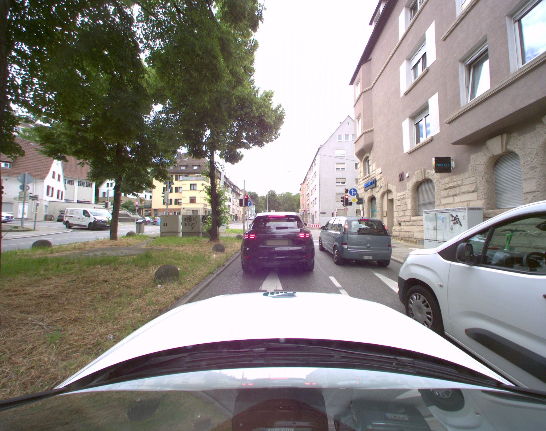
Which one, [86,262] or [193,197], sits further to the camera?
[193,197]

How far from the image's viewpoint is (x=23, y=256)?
19.4ft

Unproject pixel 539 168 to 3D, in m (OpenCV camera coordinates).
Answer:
(6.88, -1.19, 5.35)

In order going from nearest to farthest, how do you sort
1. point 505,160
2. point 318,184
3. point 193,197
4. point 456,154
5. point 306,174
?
1. point 505,160
2. point 456,154
3. point 318,184
4. point 193,197
5. point 306,174

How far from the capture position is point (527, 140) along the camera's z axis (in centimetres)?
557

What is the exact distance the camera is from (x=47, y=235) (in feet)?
46.2

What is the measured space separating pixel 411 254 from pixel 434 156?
27.7 ft

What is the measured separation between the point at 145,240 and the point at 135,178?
3.70 m

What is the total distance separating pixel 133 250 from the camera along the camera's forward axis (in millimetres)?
7943

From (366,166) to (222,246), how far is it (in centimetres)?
1402

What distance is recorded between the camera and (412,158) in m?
10.6

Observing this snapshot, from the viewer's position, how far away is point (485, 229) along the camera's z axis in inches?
80.1

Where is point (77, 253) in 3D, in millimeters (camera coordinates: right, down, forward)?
(-6939, 1343, 7126)

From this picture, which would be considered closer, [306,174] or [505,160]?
[505,160]

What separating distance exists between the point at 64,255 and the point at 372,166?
16635 mm

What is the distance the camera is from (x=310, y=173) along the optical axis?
49.5 meters

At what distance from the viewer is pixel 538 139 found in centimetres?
535

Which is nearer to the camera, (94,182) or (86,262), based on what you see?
(86,262)

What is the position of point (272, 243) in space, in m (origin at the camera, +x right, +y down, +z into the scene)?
(-0.11, 0.72, 5.02)

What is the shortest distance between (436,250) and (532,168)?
5923mm

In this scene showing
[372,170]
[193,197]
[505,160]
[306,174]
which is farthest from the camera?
[306,174]

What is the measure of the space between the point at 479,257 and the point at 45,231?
25.7 meters

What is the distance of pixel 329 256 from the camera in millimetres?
7913
